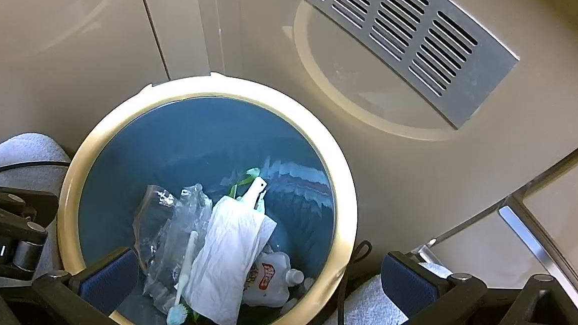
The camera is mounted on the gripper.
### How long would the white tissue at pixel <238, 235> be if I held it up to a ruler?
About 5.6 in

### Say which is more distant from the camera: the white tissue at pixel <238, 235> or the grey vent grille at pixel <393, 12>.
The white tissue

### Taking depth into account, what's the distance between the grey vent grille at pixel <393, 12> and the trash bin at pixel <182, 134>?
About 11.9 in

